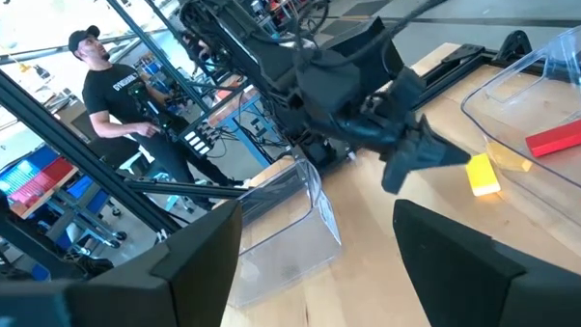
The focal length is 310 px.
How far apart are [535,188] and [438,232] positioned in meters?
0.37

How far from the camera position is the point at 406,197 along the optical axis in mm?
467

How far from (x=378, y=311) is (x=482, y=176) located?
0.21 meters

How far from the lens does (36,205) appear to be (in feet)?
10.51

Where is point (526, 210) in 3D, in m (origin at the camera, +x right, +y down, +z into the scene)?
(0.263, 0.053, 0.343)

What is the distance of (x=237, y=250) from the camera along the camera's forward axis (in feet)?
0.32

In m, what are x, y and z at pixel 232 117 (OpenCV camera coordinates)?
(-0.349, -0.277, 1.872)

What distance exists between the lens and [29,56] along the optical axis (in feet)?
12.60

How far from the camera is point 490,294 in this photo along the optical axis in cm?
6.4

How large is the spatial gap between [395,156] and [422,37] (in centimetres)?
327.3

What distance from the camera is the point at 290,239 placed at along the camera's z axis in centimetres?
43.2

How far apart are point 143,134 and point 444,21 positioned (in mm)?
2988

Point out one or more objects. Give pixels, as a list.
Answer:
- person (117,84)

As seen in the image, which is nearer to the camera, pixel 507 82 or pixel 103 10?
pixel 507 82

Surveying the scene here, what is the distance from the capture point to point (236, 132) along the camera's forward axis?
1.94 meters

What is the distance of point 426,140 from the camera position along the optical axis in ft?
1.24

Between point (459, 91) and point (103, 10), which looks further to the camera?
point (103, 10)

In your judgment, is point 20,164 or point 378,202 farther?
point 20,164
